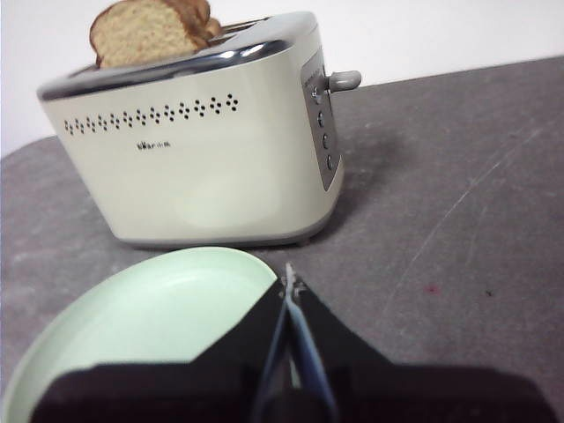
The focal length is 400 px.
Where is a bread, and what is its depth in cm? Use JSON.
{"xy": [134, 36], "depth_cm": 33.0}
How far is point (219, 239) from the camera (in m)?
0.373
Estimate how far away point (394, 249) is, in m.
0.338
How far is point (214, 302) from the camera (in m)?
0.330
